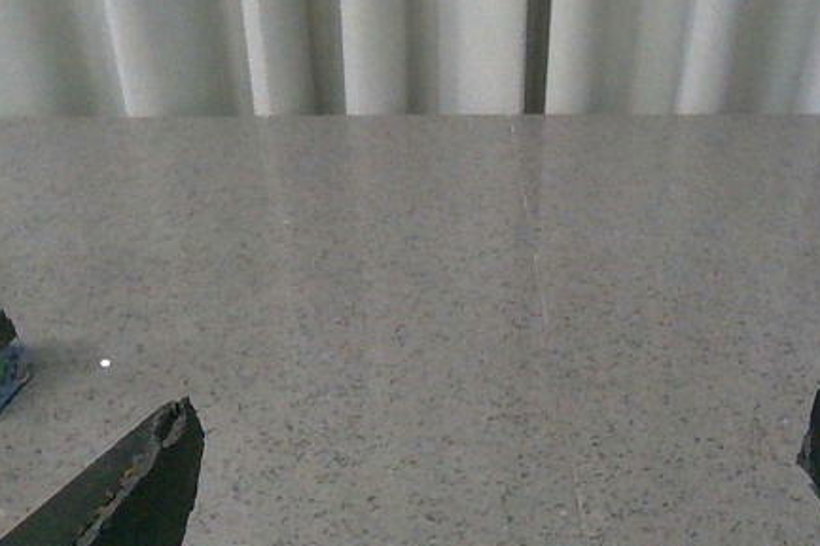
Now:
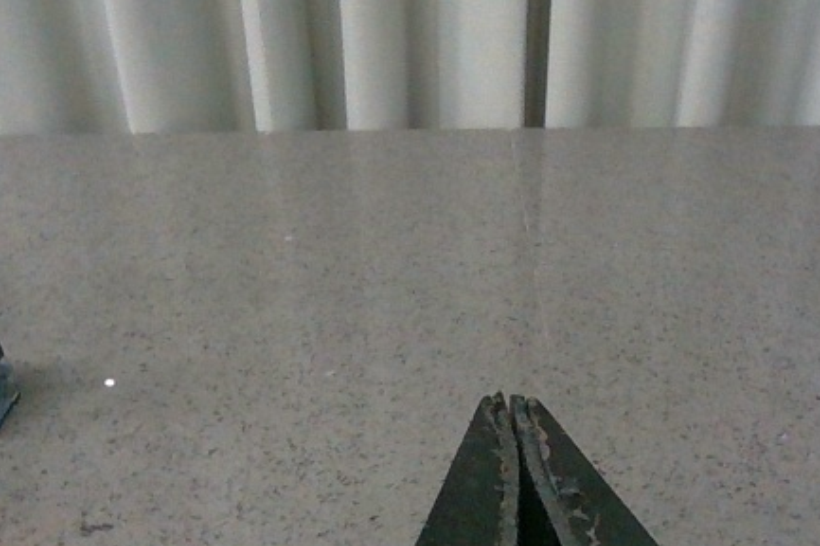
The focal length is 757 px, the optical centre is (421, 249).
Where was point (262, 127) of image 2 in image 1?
[260, 112]
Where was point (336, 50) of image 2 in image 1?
[335, 35]
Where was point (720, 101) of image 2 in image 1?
[721, 89]
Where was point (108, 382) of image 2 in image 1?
[104, 362]
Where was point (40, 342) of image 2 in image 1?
[35, 322]
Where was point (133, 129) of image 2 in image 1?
[130, 113]
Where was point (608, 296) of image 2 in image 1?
[608, 281]
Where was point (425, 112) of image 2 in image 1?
[424, 99]
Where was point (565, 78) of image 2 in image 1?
[565, 65]
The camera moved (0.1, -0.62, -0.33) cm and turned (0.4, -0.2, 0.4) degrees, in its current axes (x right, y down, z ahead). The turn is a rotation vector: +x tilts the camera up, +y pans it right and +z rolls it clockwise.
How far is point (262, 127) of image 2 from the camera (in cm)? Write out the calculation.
In image 1: (260, 112)
Lens distortion: small
With the camera's turn undone = (260, 112) rotated by (-0.4, 0.2, -0.4) degrees = (262, 119)
Disparity in y = 119 - 127 = -8 px, too small to triangulate
Estimated depth ≈ 69.2 cm
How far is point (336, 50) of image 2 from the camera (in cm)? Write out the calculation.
In image 1: (335, 35)
Lens distortion: small
With the camera's turn undone = (335, 35) rotated by (-0.4, 0.2, -0.4) degrees = (336, 41)
Disparity in y = 41 - 50 = -9 px, too small to triangulate
Estimated depth ≈ 68.0 cm
